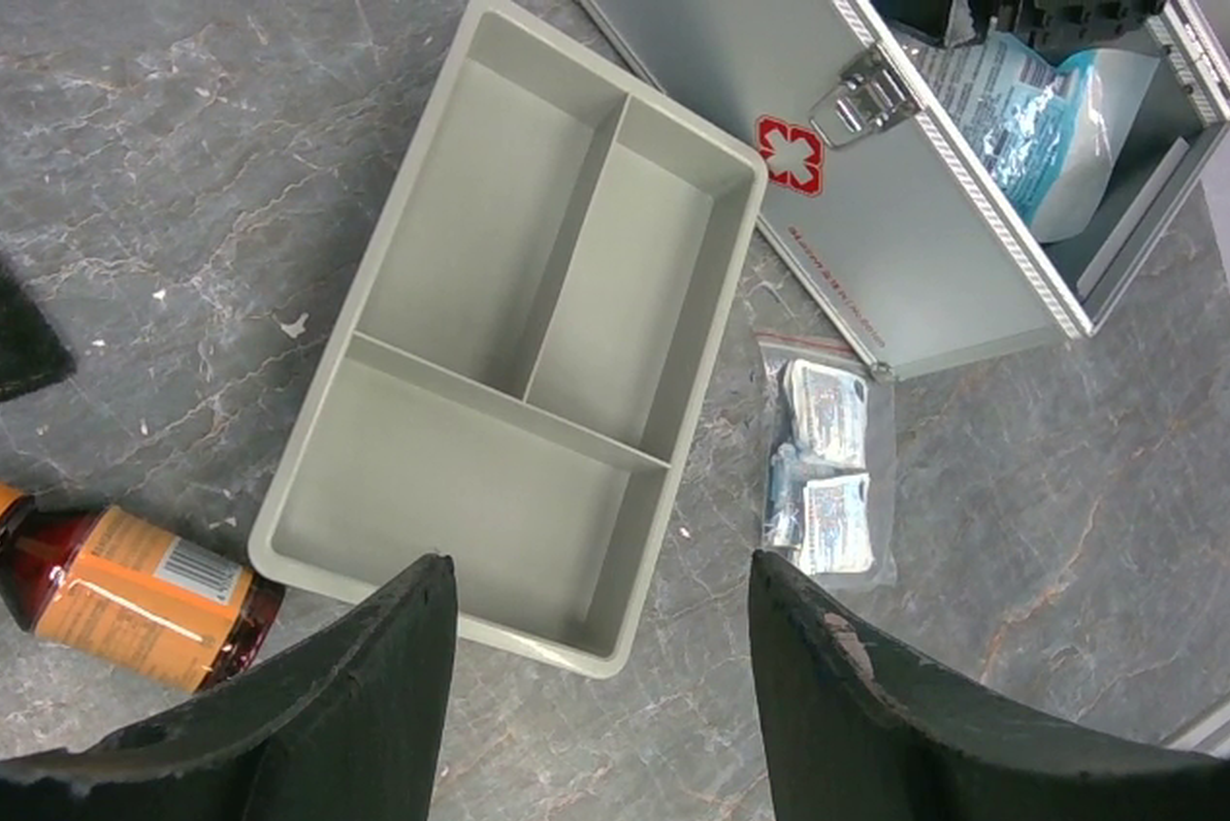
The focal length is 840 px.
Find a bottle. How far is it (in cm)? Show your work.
Location: (115, 591)
Opposite edges: (69, 645), (119, 509)
Size in the image = sqrt((119 - 69)**2 + (645 - 509)**2) = 145 px
Real size ~ 4.2 cm
Distance from the camera = focal length * real size / size in the image = 840 * 4.2 / 145 = 24.3 cm
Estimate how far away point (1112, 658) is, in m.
0.492
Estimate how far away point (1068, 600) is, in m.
0.479
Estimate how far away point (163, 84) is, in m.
0.302
